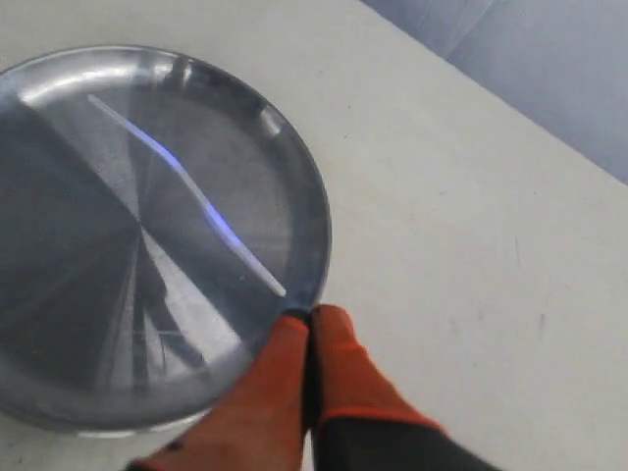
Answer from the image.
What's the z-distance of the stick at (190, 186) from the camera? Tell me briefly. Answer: The camera depth at the stick at (190, 186) is 34.6 cm.
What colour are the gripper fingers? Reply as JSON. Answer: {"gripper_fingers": "orange-red and black"}
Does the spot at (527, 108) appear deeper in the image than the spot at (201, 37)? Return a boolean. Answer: True
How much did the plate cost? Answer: The photo can't show what the plate cost.
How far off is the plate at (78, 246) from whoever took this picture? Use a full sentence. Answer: The plate at (78, 246) has a depth from the camera of 30.9 cm.
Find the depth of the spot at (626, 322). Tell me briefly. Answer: The spot at (626, 322) is at a depth of 42.6 cm.
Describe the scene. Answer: A round, shiny metal plate sits on a pale, off-white surface, with a thin bluish-white stick-like object lying on it. Orange-red and black gripper fingers reach in from the bottom edge. A greyish area is visible past the edge of the surface at the top right.
